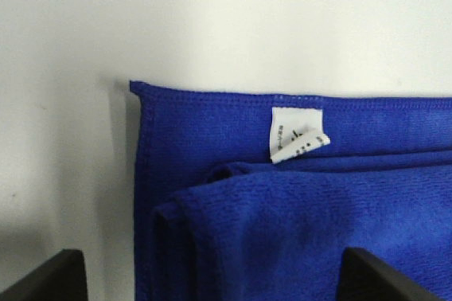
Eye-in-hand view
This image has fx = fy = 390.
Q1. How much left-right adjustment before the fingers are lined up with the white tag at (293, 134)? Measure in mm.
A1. Right 36 millimeters

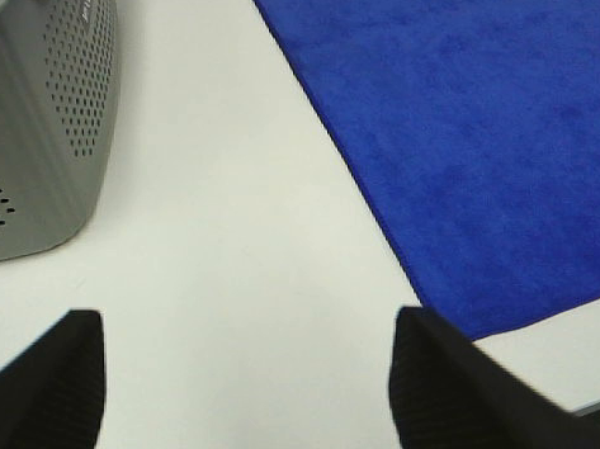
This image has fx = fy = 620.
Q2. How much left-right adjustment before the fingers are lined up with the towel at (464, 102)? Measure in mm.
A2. Right 184 millimeters

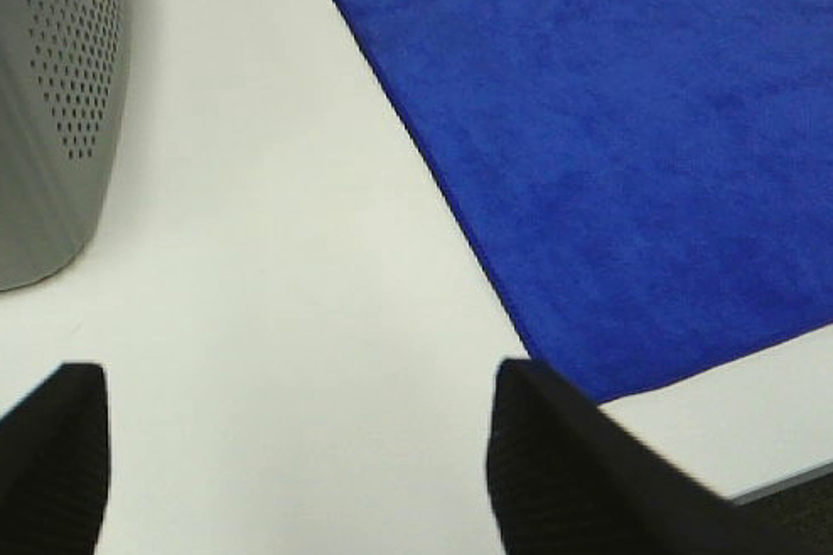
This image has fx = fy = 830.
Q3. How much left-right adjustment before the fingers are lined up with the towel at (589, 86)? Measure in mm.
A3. Right 185 millimeters

